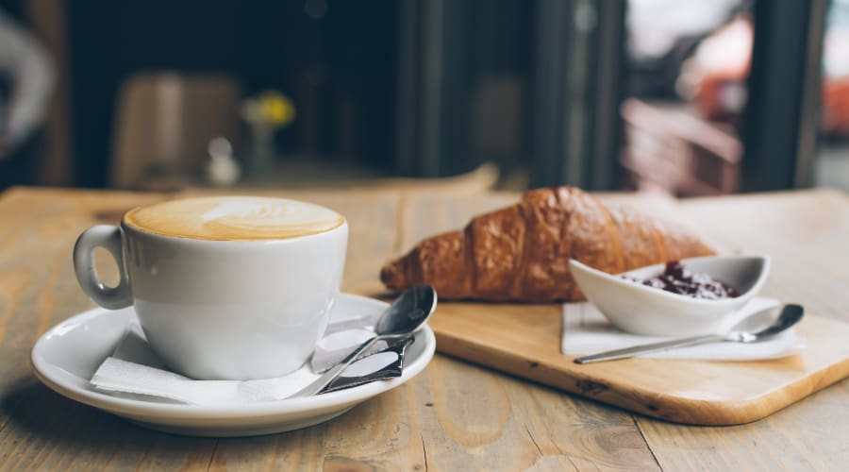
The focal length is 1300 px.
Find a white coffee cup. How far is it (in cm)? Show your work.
Location: (223, 284)
Endpoints: (75, 271), (336, 294)
Size in the image = √((336 - 75)² + (294 - 271)²) = 262 px
Actual size ≈ 10.0 cm
Distance = focal length · actual size / size in the image = 1300 · 10.0 / 262 = 49.6 cm
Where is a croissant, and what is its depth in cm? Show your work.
Location: (539, 249)
Endpoints: (380, 272), (694, 235)
Size in the image = √((694 - 380)² + (272 - 235)²) = 316 px
Actual size ≈ 16.2 cm
Distance = focal length · actual size / size in the image = 1300 · 16.2 / 316 = 66.6 cm
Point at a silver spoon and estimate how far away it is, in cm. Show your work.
Location: (733, 335)
Endpoints: (574, 362), (801, 316)
Size in the image = √((801 - 574)² + (362 - 316)²) = 232 px
Actual size ≈ 10.4 cm
Distance = focal length · actual size / size in the image = 1300 · 10.4 / 232 = 58.3 cm
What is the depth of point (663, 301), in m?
0.571
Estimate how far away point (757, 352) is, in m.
0.564
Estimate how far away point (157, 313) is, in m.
0.503
